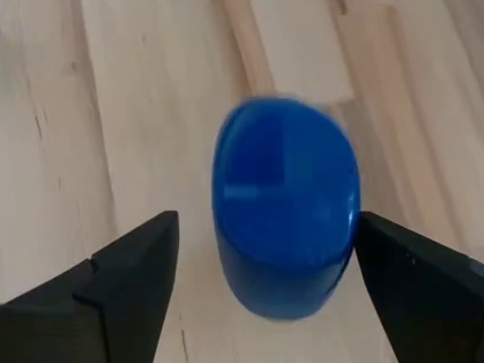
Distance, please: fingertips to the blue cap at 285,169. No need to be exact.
From the fingertips, the distance to the blue cap at 285,169 comes to 0.02 m.

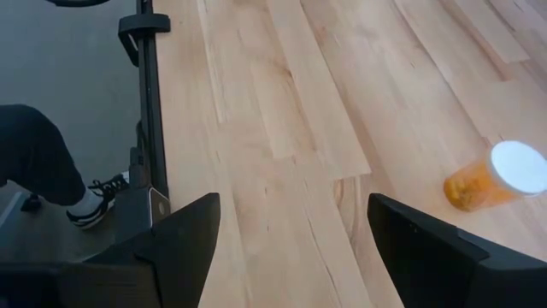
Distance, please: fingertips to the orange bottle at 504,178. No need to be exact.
From the fingertips, the distance to the orange bottle at 504,178 comes to 0.19 m.

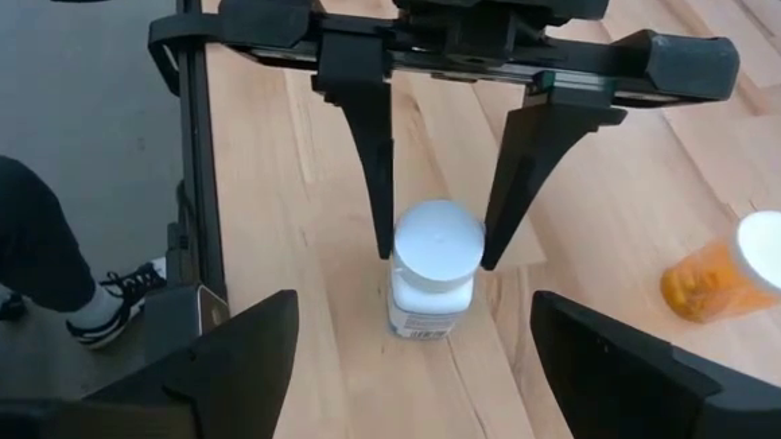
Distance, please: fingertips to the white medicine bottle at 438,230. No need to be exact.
From the fingertips, the distance to the white medicine bottle at 438,230 comes to 0.08 m.

